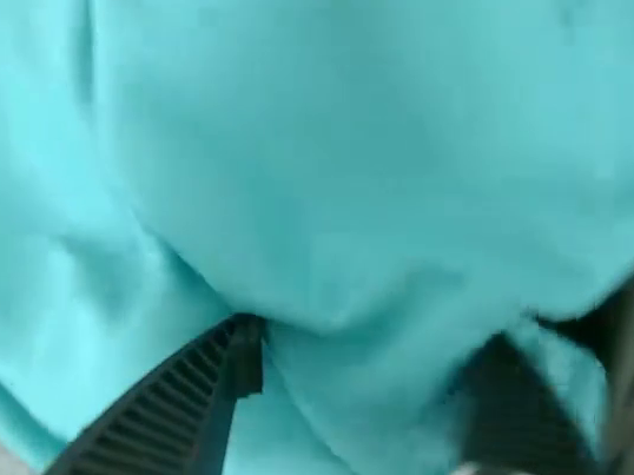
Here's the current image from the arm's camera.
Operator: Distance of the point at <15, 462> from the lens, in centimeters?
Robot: 18.2 centimeters
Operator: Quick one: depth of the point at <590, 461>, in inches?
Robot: 3.3 inches
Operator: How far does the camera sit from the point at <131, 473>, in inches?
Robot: 3.2 inches
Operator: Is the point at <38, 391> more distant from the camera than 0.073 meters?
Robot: Yep
